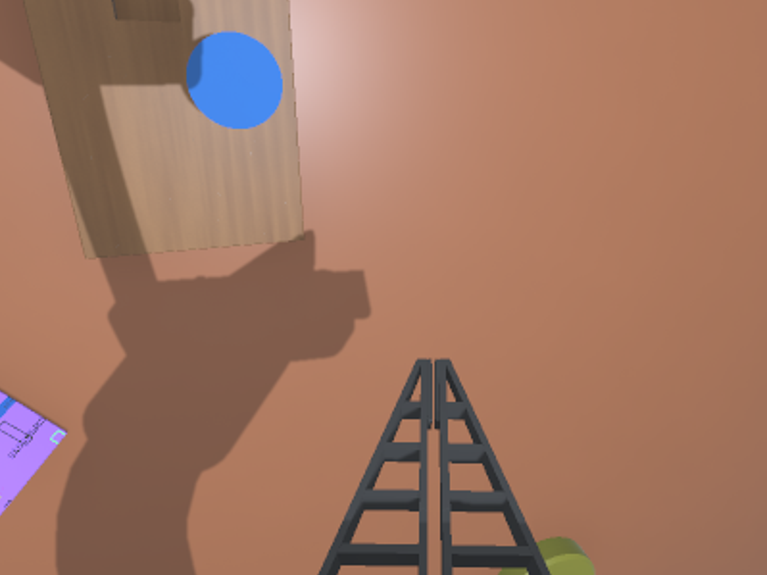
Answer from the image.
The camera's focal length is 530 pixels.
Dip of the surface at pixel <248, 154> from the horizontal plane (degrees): 0°
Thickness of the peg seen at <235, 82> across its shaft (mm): 32 mm
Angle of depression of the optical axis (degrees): 62°
